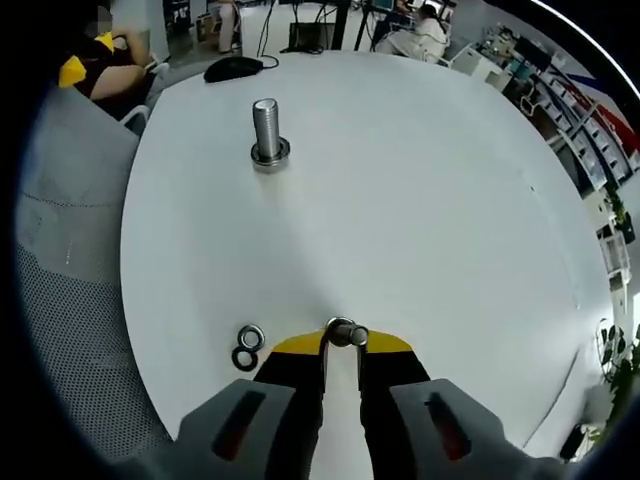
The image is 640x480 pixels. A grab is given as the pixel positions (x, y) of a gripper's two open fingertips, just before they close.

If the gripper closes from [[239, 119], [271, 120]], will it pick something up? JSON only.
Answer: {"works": false, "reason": "finger_hits_object"}

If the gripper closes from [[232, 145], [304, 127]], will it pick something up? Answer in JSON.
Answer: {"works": true}

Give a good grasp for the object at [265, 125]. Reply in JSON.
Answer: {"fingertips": [[242, 139], [293, 129]]}

